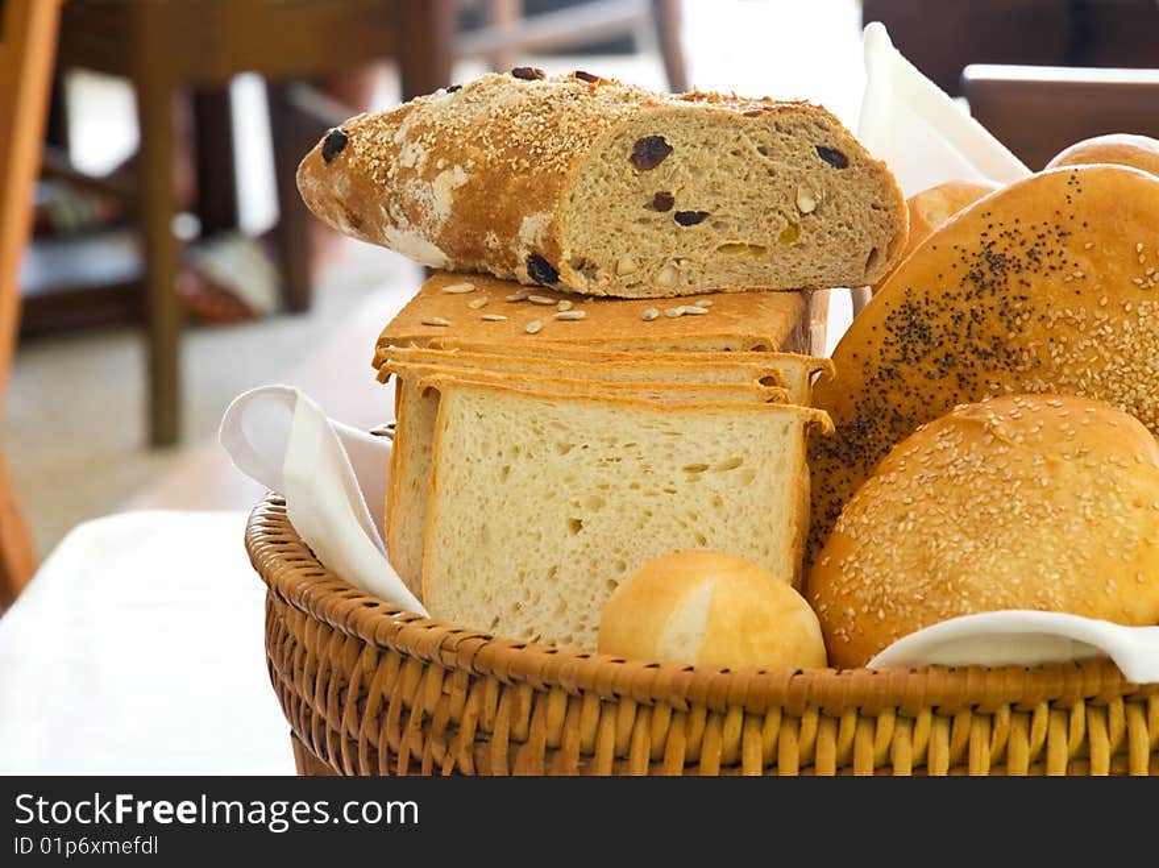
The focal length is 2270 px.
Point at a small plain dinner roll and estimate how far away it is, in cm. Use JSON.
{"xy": [710, 615], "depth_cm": 56.4}
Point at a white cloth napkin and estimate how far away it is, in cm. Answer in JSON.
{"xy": [319, 481], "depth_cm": 61.9}
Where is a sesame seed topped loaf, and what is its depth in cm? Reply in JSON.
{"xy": [614, 189], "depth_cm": 69.8}
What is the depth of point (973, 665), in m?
0.540
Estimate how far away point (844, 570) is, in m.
0.610
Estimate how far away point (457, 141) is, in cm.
70.9
